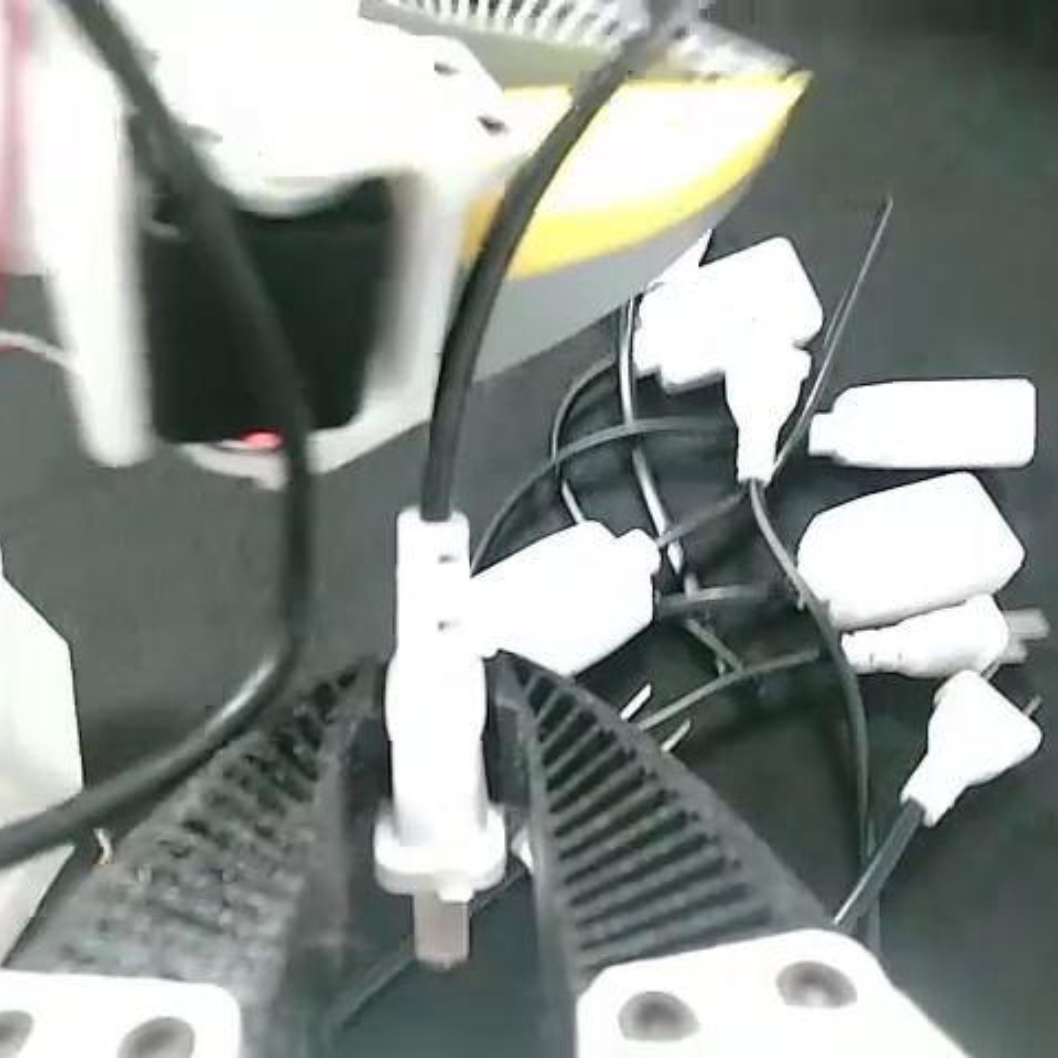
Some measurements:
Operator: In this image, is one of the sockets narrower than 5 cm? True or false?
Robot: true
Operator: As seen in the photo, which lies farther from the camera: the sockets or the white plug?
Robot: the sockets
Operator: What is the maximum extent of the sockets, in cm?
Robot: 5.4 cm
